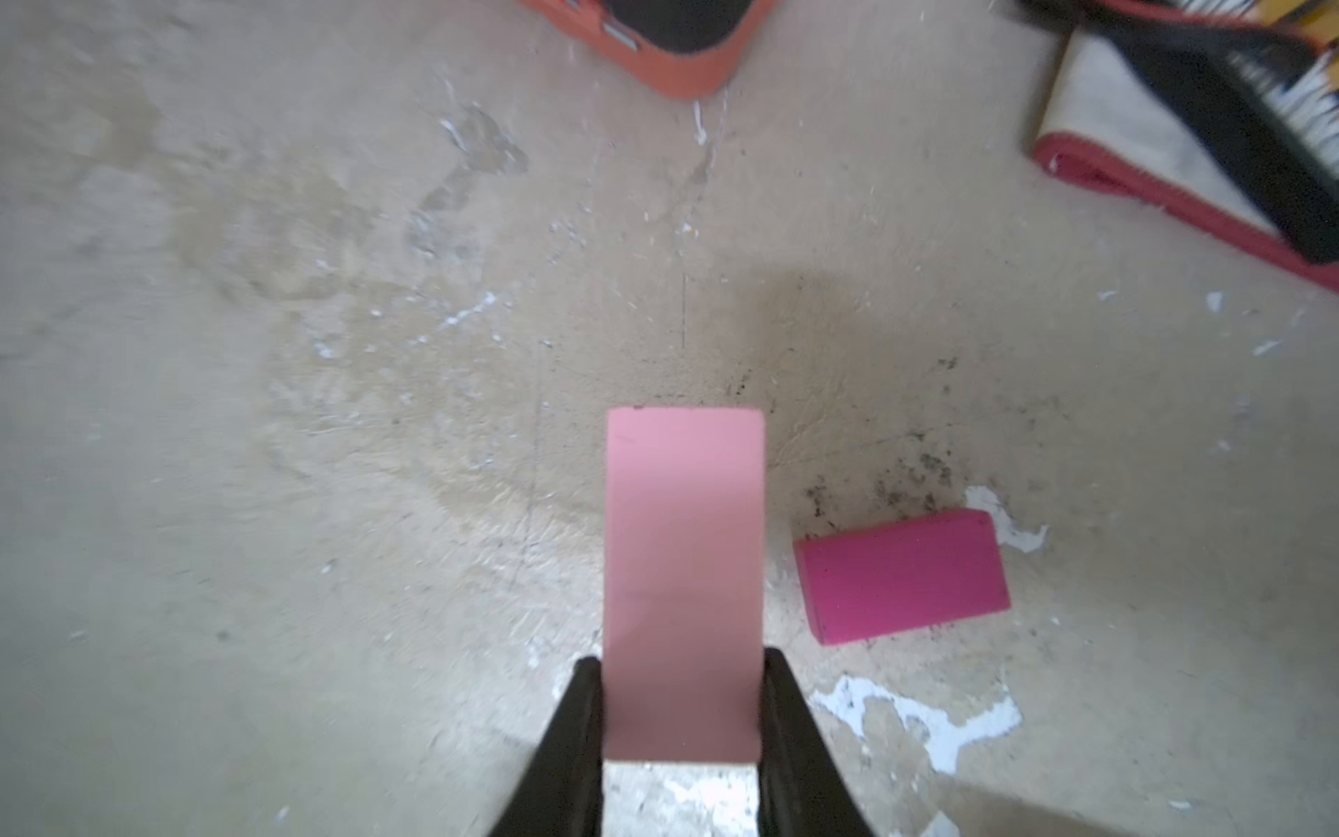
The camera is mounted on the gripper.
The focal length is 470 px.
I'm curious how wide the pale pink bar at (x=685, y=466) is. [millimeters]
~28mm.
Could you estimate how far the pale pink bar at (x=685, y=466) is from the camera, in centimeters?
~8.5cm.
